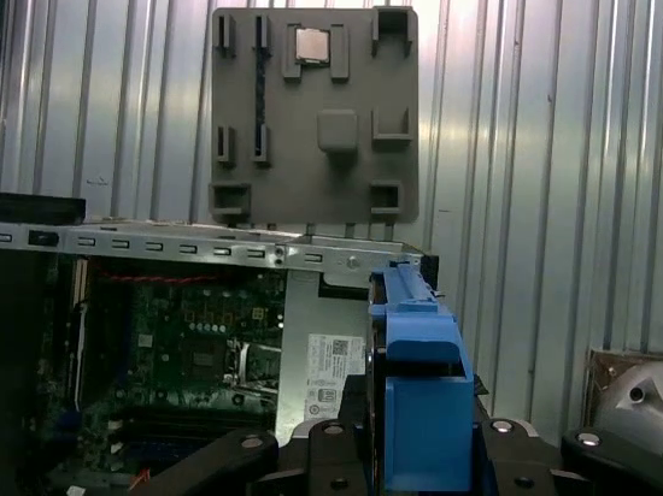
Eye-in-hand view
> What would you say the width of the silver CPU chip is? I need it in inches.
About 1.3in.
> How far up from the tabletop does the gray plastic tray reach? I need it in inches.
About 5.8in.
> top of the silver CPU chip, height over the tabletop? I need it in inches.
About 0.8in.
